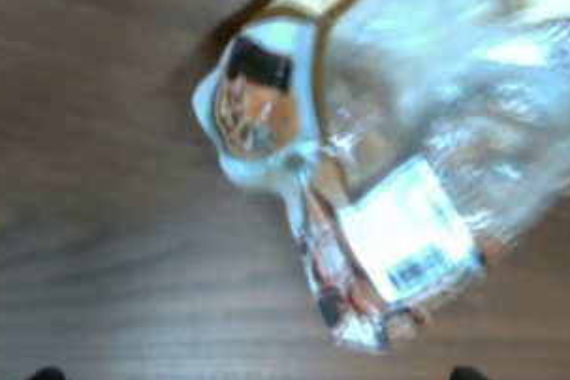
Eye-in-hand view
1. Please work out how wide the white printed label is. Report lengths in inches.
Just about 1.5 in.
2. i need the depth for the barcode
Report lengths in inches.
Approximately 8.6 in.
